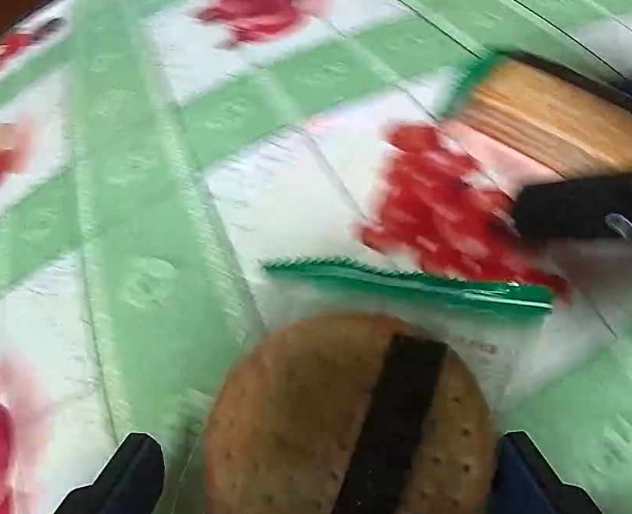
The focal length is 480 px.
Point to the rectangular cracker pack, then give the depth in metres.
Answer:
[567,125], 0.149 metres

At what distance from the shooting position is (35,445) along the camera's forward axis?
140mm

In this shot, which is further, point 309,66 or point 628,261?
point 309,66

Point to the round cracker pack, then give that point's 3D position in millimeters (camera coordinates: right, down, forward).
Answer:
[346,447], at (7, 42, 100)

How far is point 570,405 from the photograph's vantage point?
0.12 metres

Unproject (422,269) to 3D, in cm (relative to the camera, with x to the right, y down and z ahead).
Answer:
(3.3, 0.4, 14.8)

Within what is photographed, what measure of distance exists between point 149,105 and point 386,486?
21.5cm

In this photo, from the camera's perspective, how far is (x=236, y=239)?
17.0 centimetres

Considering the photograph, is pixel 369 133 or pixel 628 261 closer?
pixel 628 261

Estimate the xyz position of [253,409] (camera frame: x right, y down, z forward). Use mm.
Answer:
(-15, 35, 107)

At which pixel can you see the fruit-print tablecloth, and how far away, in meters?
[133, 172], 0.203 meters

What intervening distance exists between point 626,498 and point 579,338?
5.0 centimetres

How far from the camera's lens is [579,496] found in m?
0.07

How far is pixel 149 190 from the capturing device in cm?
19.4

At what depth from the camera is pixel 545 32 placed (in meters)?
0.21

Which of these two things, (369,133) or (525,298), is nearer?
(525,298)

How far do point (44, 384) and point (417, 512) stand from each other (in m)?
0.14

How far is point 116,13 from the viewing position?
1.060ft

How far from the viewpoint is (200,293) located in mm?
160

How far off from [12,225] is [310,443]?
0.20 metres
